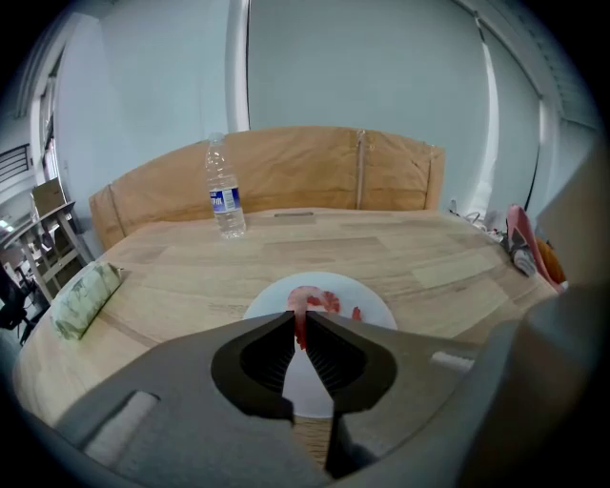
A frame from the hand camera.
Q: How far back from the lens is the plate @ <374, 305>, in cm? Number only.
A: 14.7
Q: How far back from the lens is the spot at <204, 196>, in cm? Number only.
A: 46.0
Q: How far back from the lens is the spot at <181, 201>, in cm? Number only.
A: 45.9
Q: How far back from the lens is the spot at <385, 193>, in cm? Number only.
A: 49.4
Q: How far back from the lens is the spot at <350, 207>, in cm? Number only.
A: 51.8
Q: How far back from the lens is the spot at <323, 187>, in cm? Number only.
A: 48.0
